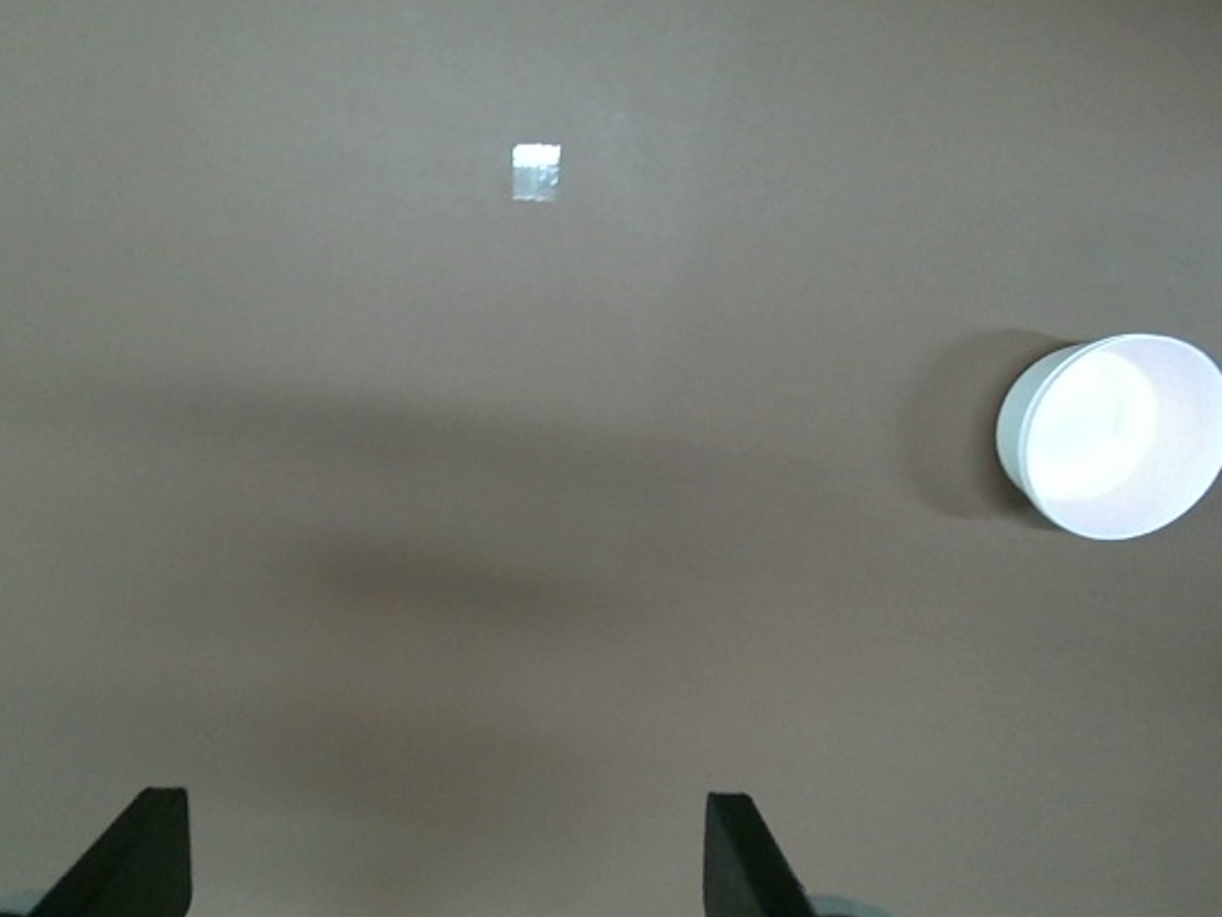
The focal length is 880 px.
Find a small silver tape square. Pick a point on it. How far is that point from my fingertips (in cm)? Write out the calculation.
Where the fingertips would meet: at (451, 810), depth ≈ 16.4 cm
Small silver tape square: at (534, 172), depth ≈ 49.1 cm
Forward = object depth - fingertip depth = 49.1 - 16.4 = 32.7 cm
Right of the fingertips ≈ 2.6 cm
Down from the fingertips ≈ -23.5 cm
Distance = √(forward² + right² + down²) = √(32.7² + 2.6² + (-23.5)²) = 40.4 cm
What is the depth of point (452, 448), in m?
0.532
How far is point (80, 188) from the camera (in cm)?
48.8
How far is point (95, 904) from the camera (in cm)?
11.6
